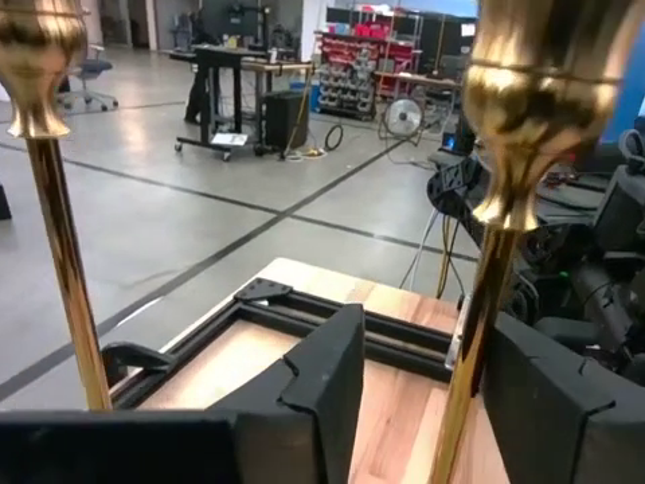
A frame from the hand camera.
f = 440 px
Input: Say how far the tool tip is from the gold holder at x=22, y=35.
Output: 0.103m in a straight line.
